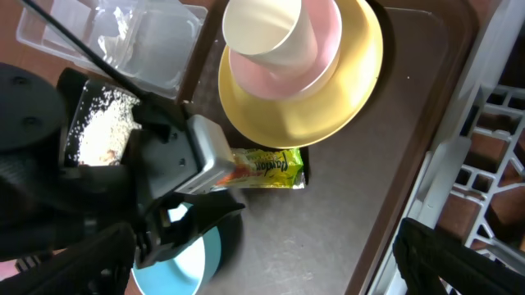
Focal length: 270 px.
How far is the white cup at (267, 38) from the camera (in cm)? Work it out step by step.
Real size ≈ 7.9 cm
Edges: (225, 38), (314, 38)
Size in the image = 314 - 225 = 89 px
Depth = focal length · real size / size in the image = 270 · 7.9 / 89 = 24.0 cm
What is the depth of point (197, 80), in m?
0.367
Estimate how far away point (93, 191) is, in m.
0.176
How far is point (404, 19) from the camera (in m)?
0.253
